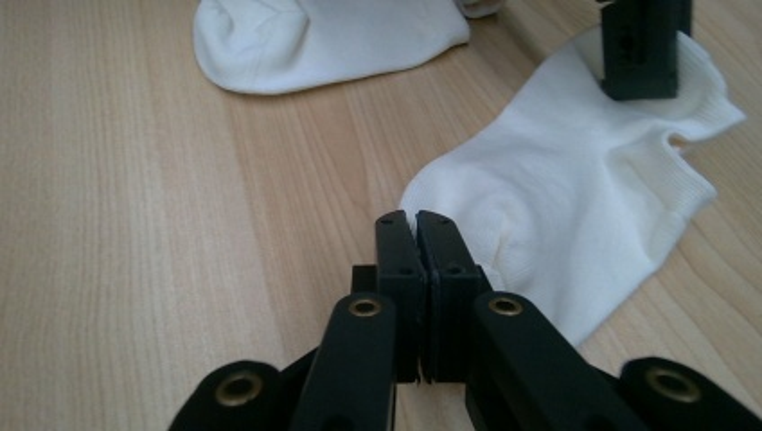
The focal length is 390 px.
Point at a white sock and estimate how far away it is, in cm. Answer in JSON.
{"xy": [572, 241], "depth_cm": 12.2}
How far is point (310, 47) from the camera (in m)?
0.17
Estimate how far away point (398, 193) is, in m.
0.15
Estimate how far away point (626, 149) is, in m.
0.14
